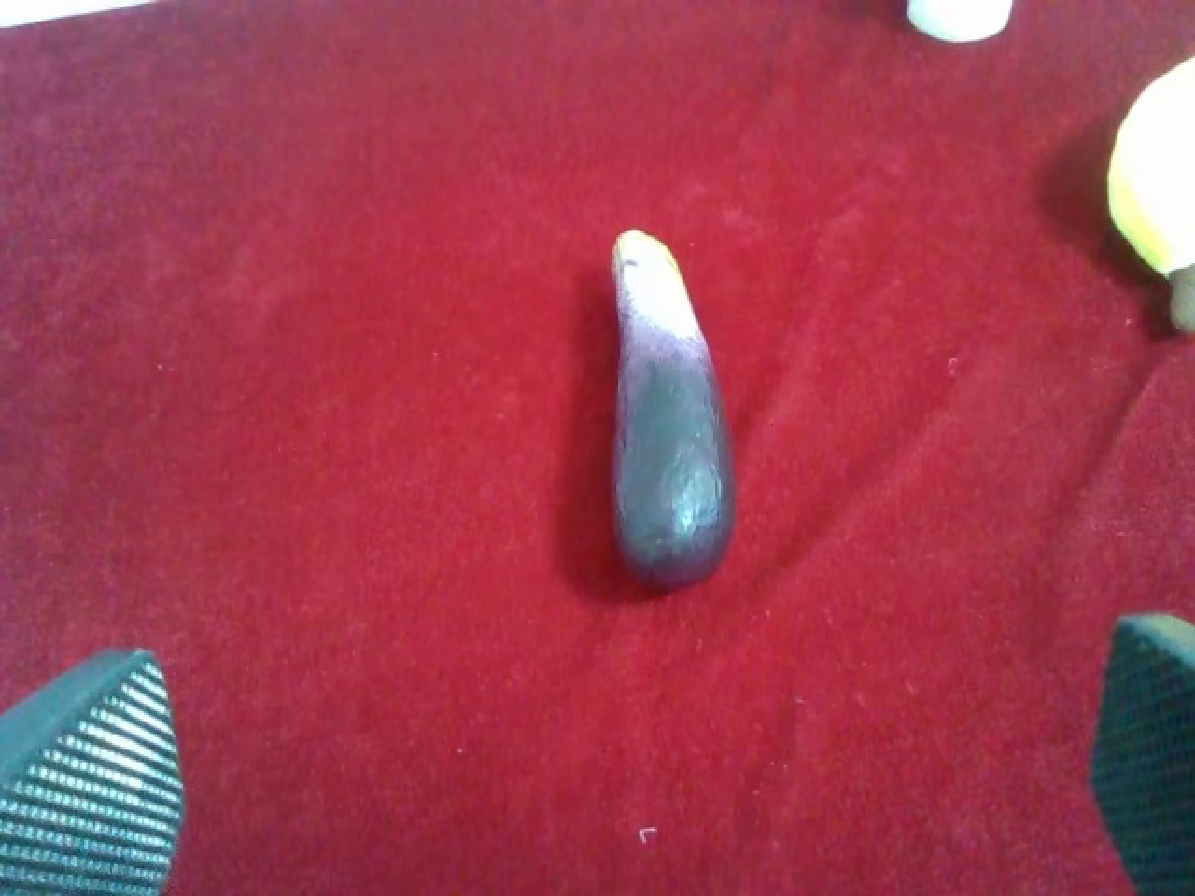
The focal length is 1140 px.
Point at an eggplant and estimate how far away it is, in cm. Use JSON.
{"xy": [667, 420], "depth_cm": 38.8}
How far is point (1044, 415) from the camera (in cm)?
43.8
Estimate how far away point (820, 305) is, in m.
0.471
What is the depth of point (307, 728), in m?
0.372
